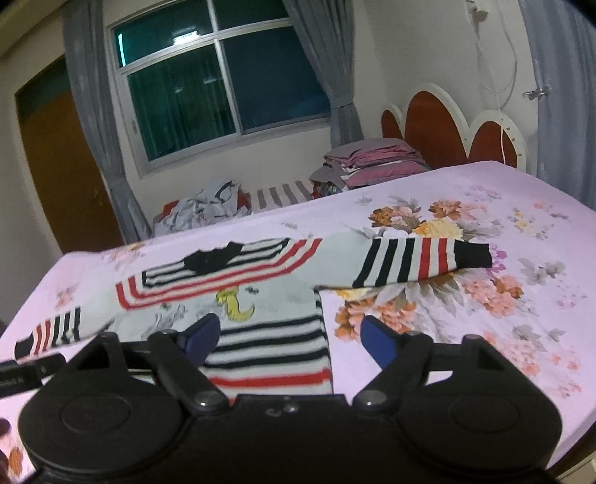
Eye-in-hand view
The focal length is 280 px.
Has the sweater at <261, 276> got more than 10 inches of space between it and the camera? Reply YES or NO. YES.
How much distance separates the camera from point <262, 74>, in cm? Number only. 183.4
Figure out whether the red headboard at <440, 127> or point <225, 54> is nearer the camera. red headboard at <440, 127>
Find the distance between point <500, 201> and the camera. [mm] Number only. 583
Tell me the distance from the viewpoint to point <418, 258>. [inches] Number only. 19.1
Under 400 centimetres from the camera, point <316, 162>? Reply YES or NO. YES.
